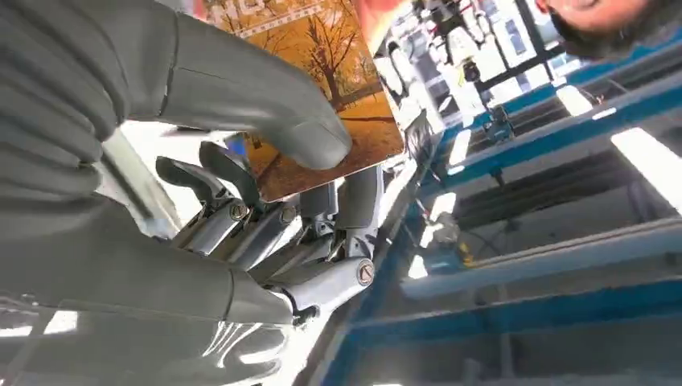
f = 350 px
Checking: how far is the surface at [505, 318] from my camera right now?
about 208.1 centimeters
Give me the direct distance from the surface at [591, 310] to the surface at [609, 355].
about 26.6 centimeters
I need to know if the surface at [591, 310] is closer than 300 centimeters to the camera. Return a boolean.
true
